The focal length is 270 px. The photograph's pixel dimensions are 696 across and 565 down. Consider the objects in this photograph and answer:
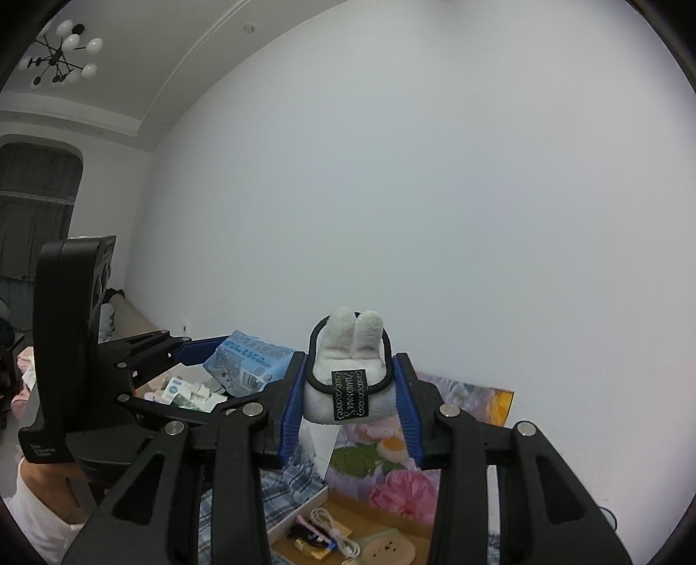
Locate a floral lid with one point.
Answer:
(391, 469)

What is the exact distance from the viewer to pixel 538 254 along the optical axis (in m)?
0.357

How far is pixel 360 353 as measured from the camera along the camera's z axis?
4.29 inches

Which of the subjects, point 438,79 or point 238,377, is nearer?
point 238,377

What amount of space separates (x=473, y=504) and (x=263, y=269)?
28.69 inches

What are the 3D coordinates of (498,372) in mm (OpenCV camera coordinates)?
(250, 135, 377)

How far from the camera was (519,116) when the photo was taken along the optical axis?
36.9 centimetres

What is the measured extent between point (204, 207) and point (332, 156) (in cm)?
68.0

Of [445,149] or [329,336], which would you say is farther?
[445,149]

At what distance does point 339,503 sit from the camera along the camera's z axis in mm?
381

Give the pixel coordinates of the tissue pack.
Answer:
(248, 360)

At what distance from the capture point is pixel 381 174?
0.534m

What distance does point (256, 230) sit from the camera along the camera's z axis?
749 millimetres

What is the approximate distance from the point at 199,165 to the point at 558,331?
1515 millimetres

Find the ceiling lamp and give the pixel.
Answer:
[61,52]

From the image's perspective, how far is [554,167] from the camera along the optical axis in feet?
1.101

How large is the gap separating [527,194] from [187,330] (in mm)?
1208

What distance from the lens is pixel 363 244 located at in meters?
0.545

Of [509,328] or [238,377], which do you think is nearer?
[238,377]

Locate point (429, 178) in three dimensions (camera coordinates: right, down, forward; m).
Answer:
(0.161, -0.218, 0.475)
